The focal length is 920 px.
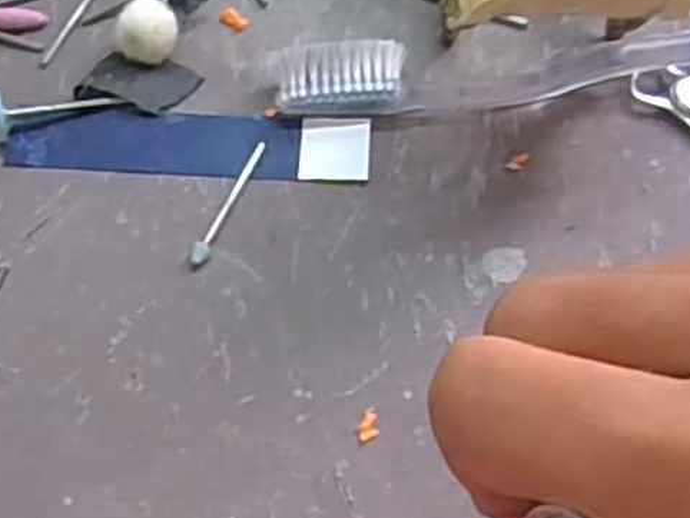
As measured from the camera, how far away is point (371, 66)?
0.263m

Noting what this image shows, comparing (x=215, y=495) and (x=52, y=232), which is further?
(x=52, y=232)

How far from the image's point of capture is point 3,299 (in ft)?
0.761

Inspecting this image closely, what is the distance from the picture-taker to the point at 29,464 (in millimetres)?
212

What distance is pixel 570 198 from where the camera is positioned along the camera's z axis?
260 mm

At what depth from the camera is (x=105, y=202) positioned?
0.249 metres

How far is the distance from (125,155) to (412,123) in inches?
3.28

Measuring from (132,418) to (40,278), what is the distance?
0.048 m

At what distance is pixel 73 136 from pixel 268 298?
0.077m

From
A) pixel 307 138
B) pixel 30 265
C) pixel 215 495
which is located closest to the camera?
pixel 215 495

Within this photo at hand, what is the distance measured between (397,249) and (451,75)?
2.47 inches

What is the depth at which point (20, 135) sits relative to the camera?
0.838 feet

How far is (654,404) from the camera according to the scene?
118mm

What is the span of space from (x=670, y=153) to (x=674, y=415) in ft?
0.550

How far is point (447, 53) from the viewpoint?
28.2 cm

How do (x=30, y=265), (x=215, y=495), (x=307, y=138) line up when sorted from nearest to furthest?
(x=215, y=495) < (x=30, y=265) < (x=307, y=138)

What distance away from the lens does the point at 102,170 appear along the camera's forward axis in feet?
0.834

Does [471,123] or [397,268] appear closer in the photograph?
[397,268]

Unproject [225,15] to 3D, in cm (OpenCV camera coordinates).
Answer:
(-3.8, -7.6, 28.2)

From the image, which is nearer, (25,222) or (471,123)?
(25,222)

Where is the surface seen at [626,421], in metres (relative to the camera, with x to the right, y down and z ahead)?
(0.033, 0.020, 0.117)

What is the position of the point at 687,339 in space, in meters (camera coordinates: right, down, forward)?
(0.044, 0.011, 0.127)

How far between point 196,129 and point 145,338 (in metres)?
0.066
